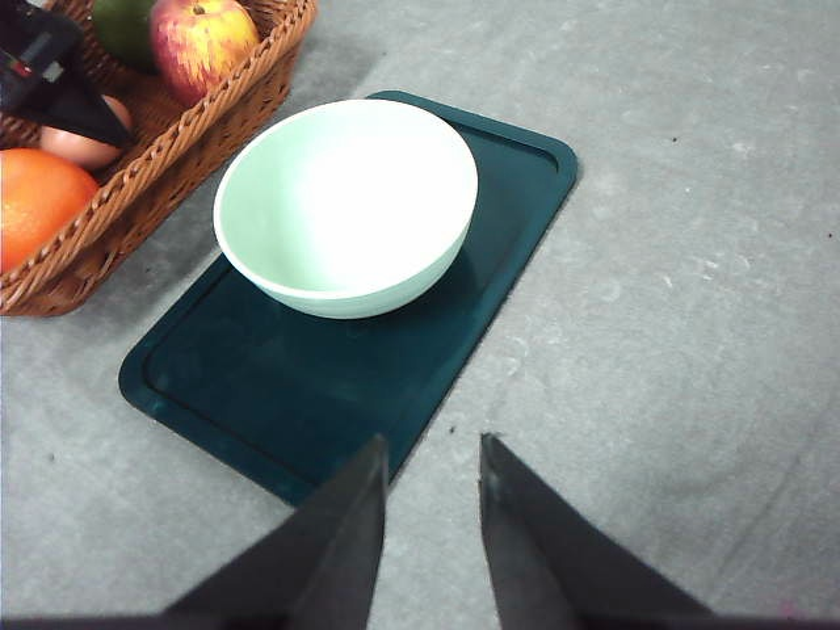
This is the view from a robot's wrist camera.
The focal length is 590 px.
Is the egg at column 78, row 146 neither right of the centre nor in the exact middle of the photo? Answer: yes
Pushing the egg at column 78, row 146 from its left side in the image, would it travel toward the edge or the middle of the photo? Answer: the middle
